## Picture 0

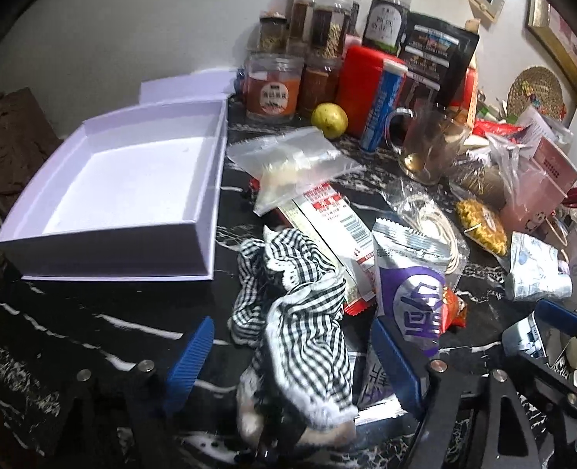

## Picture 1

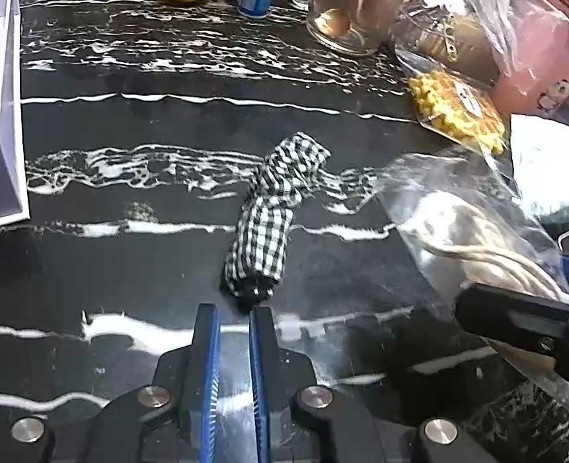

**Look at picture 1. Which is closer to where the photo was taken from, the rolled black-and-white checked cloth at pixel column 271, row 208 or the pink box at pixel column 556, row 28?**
The rolled black-and-white checked cloth sits closer.

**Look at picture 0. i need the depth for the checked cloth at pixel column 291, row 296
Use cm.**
Roughly 9.6 centimetres from the viewpoint.

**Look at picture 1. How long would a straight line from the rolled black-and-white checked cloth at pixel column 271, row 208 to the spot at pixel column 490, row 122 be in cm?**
The distance is about 22.2 centimetres.

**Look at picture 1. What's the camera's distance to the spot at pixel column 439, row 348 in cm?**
I'd estimate 19.5 centimetres.

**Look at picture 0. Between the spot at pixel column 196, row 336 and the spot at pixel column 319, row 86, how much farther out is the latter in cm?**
Roughly 25.0 centimetres farther from the camera.

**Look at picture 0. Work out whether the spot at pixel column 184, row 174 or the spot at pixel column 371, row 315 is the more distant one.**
The spot at pixel column 184, row 174 lies farther out.

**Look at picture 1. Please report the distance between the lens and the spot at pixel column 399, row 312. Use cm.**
Somewhere near 20.0 centimetres.

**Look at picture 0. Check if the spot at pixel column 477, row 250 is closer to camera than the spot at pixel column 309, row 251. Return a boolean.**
False

